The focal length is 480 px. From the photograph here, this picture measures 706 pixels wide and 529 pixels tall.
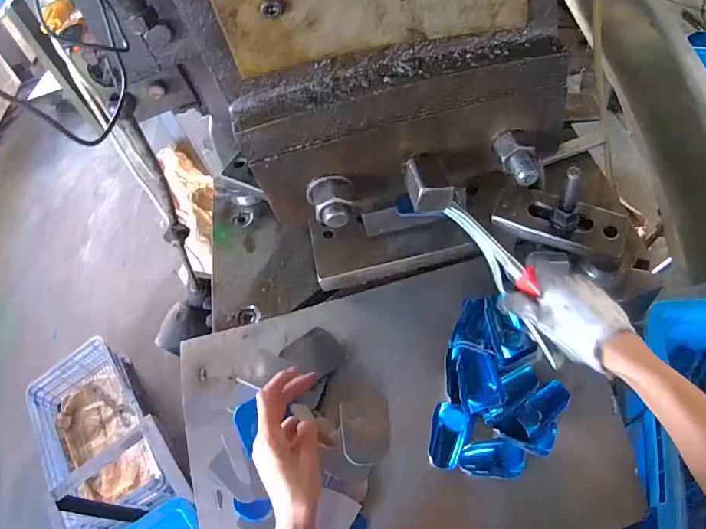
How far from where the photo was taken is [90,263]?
1849 millimetres

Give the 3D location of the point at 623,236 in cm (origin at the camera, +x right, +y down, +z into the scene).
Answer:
(31.1, -3.1, 47.9)

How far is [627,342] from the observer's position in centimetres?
32.2

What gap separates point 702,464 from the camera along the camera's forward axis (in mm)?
270

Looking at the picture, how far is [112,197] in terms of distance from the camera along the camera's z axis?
210.2cm

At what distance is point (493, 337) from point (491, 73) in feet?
0.860

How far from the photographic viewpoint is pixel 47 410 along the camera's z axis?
1.388 metres

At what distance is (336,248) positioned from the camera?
56.6 cm

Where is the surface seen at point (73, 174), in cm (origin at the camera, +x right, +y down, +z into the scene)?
(-156.0, -50.4, 228.6)

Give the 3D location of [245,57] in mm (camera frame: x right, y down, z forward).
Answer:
(-67, -131, 273)

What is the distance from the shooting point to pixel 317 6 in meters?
0.254

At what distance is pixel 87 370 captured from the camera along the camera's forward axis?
4.838 ft

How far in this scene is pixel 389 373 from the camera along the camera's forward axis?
0.504 metres

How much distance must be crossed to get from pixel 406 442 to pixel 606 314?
0.775ft
